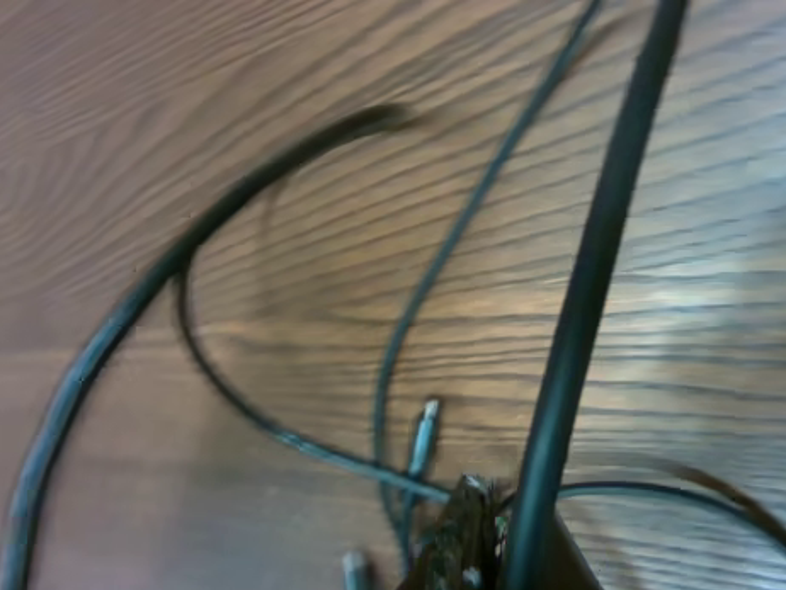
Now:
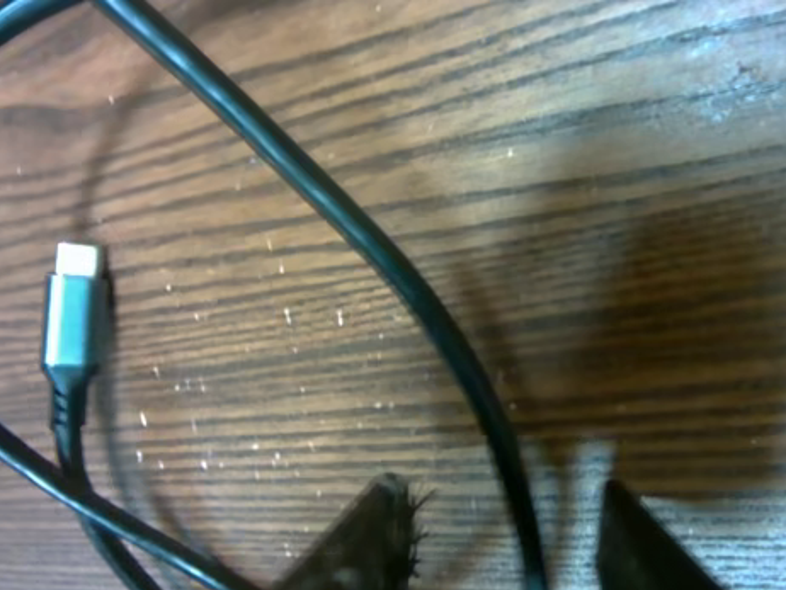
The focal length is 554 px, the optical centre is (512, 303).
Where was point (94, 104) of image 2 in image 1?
[264, 339]
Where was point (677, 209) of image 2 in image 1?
[497, 447]
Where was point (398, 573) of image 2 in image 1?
on the gripper
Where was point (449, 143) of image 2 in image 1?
[409, 396]
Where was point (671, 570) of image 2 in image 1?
on the gripper
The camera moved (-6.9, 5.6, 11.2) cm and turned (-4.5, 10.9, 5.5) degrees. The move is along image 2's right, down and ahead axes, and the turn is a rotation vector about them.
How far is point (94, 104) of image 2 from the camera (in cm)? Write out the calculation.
In image 1: (264, 339)
Lens distortion: small
With the camera's turn undone = (264, 339) rotated by (4.5, -10.9, -5.5) degrees = (129, 329)
Disparity in y = 329 − 104 = 225 px
Pixels from centre = 329 − 303 = 26 px
Depth = (focal length × move down − pixels from centre × move ahead) / disparity = (554 × 5.6 − 26 × 11.2) / 225 = (3102.4 − 291.2) / 225 = 2811.2 / 225 = 12.5 cm
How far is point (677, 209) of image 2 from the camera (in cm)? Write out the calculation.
In image 1: (497, 447)
Lens distortion: small
With the camera's turn undone = (497, 447) rotated by (4.5, -10.9, -5.5) degrees = (403, 410)
Disparity in x = 403 − 677 = -274 px
Pixels from centre = 403 − 512 = -109 px
Depth = (focal length × move right − pixels from centre × move ahead) / disparity = (554 × (-6.9) − (-109) × 11.2) / (-274) = (-3822.6 − (-1220.8)) / (-274) = -2601.8 / (-274) = 9.5 cm
